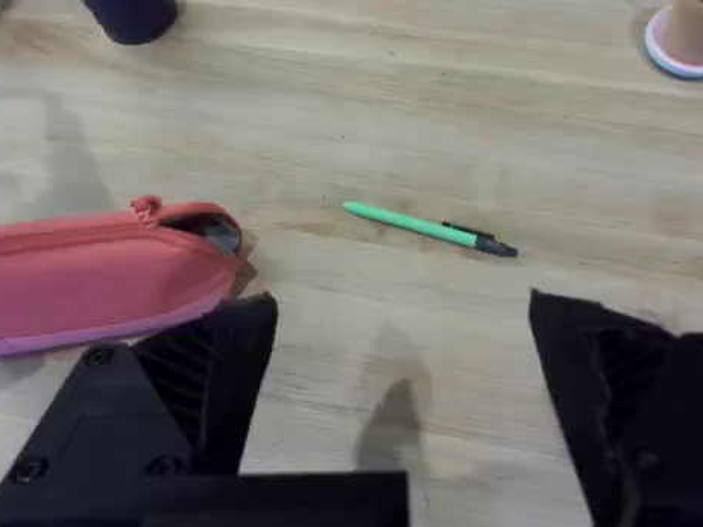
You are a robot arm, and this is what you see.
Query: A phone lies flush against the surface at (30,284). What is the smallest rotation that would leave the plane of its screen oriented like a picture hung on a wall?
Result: approximately 34 deg
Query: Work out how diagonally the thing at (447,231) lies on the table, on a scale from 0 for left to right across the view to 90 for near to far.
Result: approximately 21 deg
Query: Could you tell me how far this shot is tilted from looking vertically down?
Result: approximately 23 deg
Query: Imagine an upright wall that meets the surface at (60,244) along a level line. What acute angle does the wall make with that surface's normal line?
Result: approximately 14 deg
